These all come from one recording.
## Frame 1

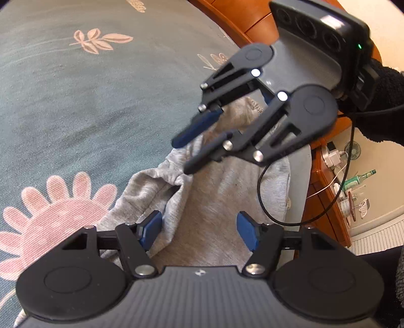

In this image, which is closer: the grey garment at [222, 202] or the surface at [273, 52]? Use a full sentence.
Of the two, the grey garment at [222, 202] and the surface at [273, 52], the one nearest the camera is the surface at [273, 52].
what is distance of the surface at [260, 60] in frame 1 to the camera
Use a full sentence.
From the lens, the surface at [260, 60] in frame 1 is about 160 mm away.
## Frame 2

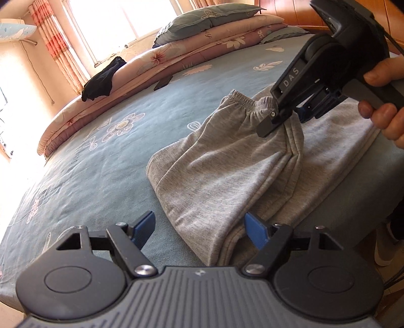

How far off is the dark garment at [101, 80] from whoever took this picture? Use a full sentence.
The distance between the lens and the dark garment at [101, 80] is 835 mm.
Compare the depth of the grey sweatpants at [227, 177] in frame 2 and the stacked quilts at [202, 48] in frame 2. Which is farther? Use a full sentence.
Of the grey sweatpants at [227, 177] in frame 2 and the stacked quilts at [202, 48] in frame 2, the one farther from the camera is the stacked quilts.
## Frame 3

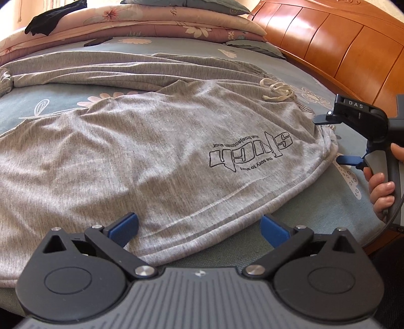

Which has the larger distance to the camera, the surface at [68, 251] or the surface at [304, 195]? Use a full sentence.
Of the surface at [68, 251] and the surface at [304, 195], the one with the larger depth is the surface at [304, 195].
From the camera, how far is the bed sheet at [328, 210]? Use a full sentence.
Looking through the camera, the bed sheet at [328, 210] is about 195 mm away.
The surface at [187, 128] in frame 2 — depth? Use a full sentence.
Along the camera's viewing axis, the surface at [187, 128] in frame 2 is 391 mm out.
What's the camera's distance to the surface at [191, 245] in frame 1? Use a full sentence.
The distance from the camera to the surface at [191, 245] in frame 1 comes out to 180 mm.
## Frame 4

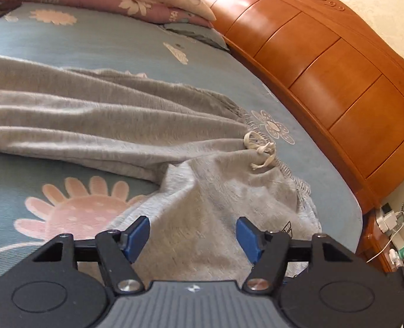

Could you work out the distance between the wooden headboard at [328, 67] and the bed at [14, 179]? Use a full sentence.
The distance of the wooden headboard at [328, 67] from the bed at [14, 179] is about 1058 mm.
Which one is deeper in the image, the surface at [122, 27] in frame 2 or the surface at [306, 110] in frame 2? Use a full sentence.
For the surface at [306, 110] in frame 2 versus the surface at [122, 27] in frame 2, the deeper object is the surface at [122, 27] in frame 2.
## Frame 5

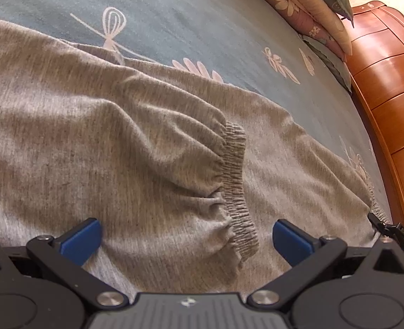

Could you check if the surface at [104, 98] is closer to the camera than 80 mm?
No
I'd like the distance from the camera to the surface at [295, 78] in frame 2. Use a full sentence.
In camera coordinates, the surface at [295, 78] in frame 2 has a depth of 122 mm.
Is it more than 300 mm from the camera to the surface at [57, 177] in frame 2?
Yes
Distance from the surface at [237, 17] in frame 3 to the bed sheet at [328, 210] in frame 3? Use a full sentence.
Measured point to point, the bed sheet at [328, 210] in frame 3 and the surface at [237, 17] in frame 3 are 1142 mm apart.
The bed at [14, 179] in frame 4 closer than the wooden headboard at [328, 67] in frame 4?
Yes
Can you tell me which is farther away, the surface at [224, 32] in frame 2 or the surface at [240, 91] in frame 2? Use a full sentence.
Of the pair the surface at [224, 32] in frame 2 and the surface at [240, 91] in frame 2, the one farther out is the surface at [224, 32] in frame 2.
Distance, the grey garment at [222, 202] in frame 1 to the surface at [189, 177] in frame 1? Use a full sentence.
As the crow flies, the grey garment at [222, 202] in frame 1 to the surface at [189, 177] in frame 1 is 62 mm.
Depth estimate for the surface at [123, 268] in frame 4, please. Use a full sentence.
The z-distance from the camera to the surface at [123, 268] in frame 4 is 69 mm.
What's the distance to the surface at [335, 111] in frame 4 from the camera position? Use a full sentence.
The surface at [335, 111] in frame 4 appears at a camera distance of 772 mm.
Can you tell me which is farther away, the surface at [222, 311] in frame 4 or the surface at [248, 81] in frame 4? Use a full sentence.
Looking at the surface at [222, 311] in frame 4 and the surface at [248, 81] in frame 4, the one further back is the surface at [248, 81] in frame 4.
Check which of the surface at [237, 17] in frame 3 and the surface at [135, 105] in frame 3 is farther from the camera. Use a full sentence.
Between the surface at [237, 17] in frame 3 and the surface at [135, 105] in frame 3, the more distant from the lens is the surface at [237, 17] in frame 3.
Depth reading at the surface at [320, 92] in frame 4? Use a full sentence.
The distance between the lens and the surface at [320, 92] in frame 4 is 812 mm.
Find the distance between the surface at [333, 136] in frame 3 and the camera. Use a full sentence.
Relative to the camera, the surface at [333, 136] in frame 3 sits at a depth of 281 mm.
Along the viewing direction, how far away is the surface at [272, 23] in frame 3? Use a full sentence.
Looking through the camera, the surface at [272, 23] in frame 3 is about 1023 mm away.
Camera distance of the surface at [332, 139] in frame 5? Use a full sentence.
Measured from the camera, the surface at [332, 139] in frame 5 is 546 mm away.
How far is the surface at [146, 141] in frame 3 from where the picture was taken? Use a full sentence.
The distance from the camera to the surface at [146, 141] in frame 3 comes out to 207 mm.
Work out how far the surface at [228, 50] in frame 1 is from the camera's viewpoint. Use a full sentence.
The surface at [228, 50] in frame 1 is at a depth of 592 mm.
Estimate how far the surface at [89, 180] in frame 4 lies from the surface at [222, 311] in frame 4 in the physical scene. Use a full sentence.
Measured in 3D, the distance from the surface at [222, 311] in frame 4 to the surface at [89, 180] in frame 4 is 201 mm.
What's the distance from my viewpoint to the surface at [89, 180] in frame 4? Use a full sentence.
The camera depth at the surface at [89, 180] in frame 4 is 206 mm.
